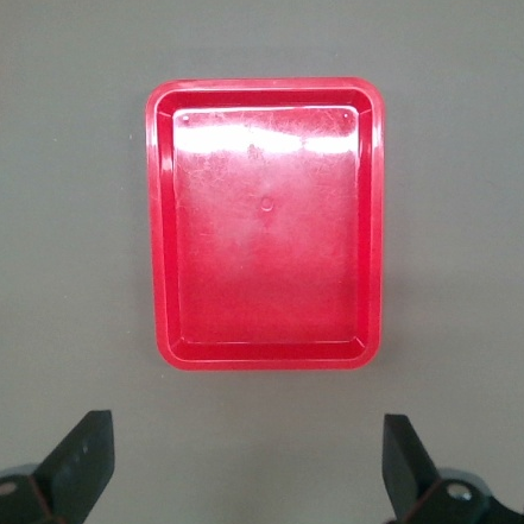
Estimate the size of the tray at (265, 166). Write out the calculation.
Actual size ≈ 32.8 cm
Edge pixels: (264, 80), (264, 367)
Size in pixels = 367 − 80 = 287 px
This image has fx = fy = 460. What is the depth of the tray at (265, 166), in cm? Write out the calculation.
Distance from the camera = focal length × actual size / size in pixels = 460 × 32.8 / 287 = 52.6 cm
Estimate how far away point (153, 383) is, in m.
0.583
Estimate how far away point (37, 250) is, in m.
0.561
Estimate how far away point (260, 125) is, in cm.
53.6
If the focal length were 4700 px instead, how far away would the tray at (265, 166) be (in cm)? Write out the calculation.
Distance from the camera = focal length × actual size / size in pixels = 4700 × 32.8 / 287 = 537.1 cm
